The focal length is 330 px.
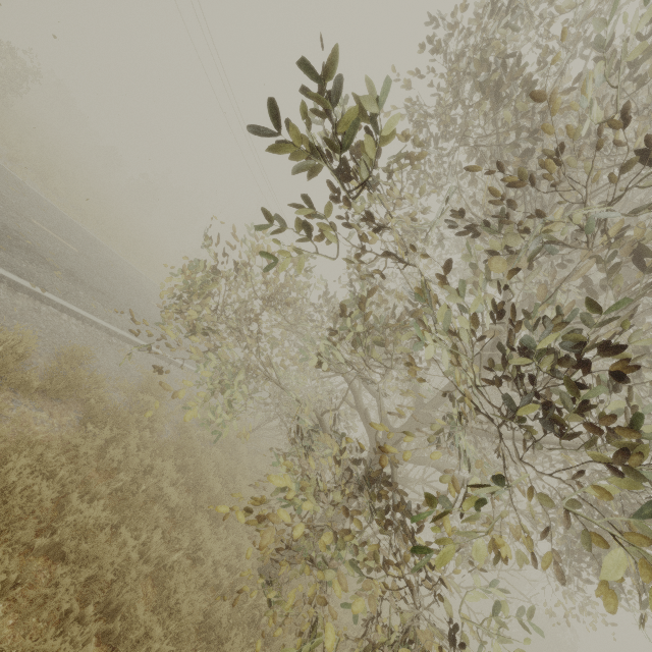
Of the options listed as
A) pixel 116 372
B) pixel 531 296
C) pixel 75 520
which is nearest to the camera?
pixel 75 520

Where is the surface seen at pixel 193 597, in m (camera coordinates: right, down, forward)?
(-1.95, 3.99, 4.79)

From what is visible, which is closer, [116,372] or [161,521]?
[161,521]

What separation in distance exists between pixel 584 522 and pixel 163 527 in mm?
6930

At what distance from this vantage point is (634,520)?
5.24 ft

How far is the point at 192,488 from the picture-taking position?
729cm

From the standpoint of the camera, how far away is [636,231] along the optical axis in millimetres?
2883

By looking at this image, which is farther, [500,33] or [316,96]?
[500,33]

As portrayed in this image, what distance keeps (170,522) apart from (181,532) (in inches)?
19.0

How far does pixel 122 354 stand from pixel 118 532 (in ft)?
18.2

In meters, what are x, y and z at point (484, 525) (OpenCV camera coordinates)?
(1.58, 1.99, 3.26)

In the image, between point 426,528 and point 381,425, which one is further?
point 426,528

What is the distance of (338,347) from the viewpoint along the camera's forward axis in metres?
4.87

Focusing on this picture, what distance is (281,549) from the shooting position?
405 centimetres

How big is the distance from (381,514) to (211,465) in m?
6.18

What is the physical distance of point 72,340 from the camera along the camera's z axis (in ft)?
24.2

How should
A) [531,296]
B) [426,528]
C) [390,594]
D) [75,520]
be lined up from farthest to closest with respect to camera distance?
[426,528], [531,296], [75,520], [390,594]

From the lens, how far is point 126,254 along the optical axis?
1755 cm

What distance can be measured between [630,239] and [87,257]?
13641 mm

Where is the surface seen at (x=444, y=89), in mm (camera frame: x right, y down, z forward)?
(2159, -4308, 5930)

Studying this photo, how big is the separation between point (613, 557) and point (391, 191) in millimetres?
2992

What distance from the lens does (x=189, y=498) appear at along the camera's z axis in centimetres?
636
